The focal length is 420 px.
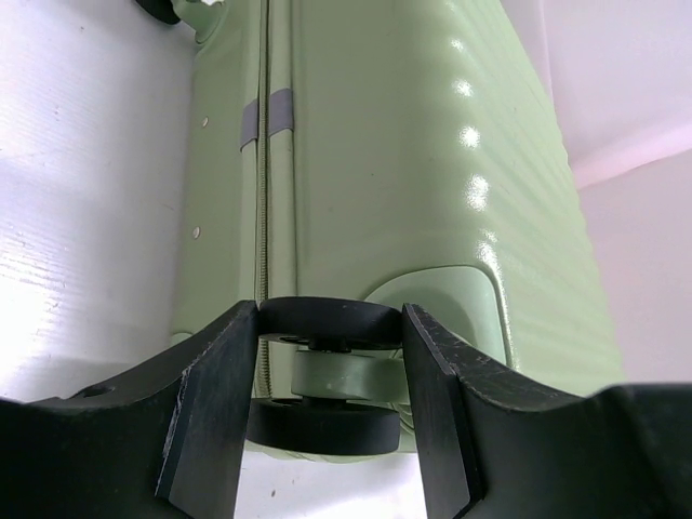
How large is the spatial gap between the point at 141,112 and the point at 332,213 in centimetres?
22.6

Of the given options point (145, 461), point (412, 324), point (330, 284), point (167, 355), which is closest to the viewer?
point (145, 461)

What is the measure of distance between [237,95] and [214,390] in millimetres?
273

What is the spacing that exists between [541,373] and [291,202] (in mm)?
161

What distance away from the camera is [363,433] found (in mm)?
126

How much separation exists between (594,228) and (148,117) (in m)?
0.846

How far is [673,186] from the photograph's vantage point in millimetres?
788

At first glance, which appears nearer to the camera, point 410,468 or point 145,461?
point 145,461

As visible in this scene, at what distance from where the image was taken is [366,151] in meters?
0.213

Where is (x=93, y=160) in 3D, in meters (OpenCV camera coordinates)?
(-0.182, -0.075, 0.299)

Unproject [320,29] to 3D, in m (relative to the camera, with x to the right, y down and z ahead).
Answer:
(-0.017, -0.144, 0.257)

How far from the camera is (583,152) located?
33.22 inches

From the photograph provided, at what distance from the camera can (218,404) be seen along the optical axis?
102 mm

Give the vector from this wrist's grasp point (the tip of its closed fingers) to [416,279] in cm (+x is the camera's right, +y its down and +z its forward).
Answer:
(3.4, -1.0, 2.9)

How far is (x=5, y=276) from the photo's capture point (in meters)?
0.241

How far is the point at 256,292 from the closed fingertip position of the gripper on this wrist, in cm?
9.4

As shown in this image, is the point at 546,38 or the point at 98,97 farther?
the point at 546,38

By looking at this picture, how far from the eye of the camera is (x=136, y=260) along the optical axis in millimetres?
307

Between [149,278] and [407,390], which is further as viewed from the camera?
[149,278]

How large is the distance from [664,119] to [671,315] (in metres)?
0.353

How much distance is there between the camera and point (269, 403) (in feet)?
0.433

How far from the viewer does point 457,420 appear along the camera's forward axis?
0.257ft

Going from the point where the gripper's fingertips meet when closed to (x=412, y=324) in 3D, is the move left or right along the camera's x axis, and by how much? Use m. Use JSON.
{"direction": "right", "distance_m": 0.025}

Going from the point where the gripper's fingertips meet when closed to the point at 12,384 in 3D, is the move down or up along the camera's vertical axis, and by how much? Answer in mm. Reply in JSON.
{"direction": "down", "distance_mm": 50}

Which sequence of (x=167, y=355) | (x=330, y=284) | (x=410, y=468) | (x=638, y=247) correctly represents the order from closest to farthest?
1. (x=167, y=355)
2. (x=330, y=284)
3. (x=410, y=468)
4. (x=638, y=247)

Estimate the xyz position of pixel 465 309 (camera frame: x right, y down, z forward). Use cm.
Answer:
(4.7, 1.8, 17.1)
